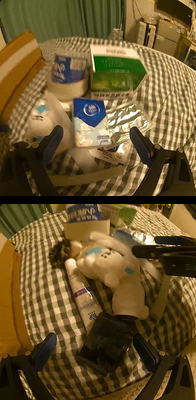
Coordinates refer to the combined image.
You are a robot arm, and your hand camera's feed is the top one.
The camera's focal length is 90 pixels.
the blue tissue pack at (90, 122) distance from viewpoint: 12.1 cm
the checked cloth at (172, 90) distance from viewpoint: 18.5 cm
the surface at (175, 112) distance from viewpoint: 15.0 cm
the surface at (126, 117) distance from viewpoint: 15.6 cm
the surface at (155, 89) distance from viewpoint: 18.7 cm
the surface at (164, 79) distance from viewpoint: 20.2 cm
